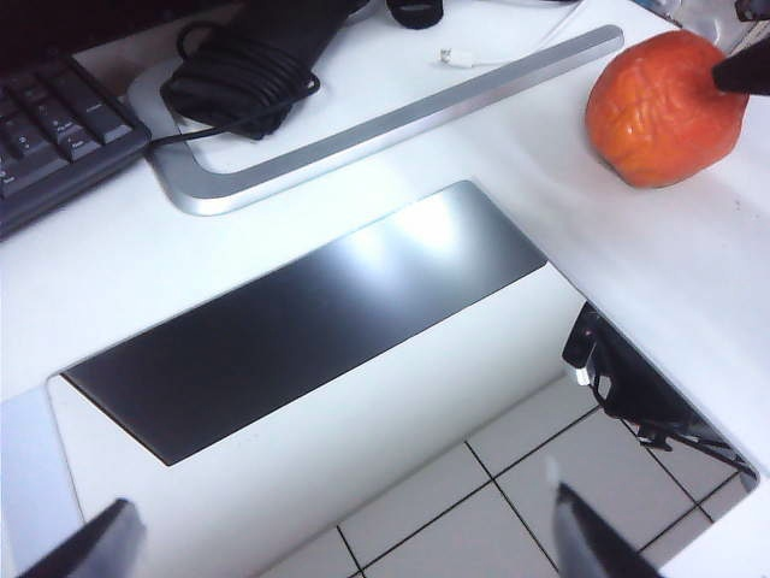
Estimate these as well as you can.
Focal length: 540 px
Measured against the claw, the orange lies right.
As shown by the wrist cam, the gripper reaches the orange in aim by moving up.
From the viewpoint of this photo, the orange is 0.261m away.
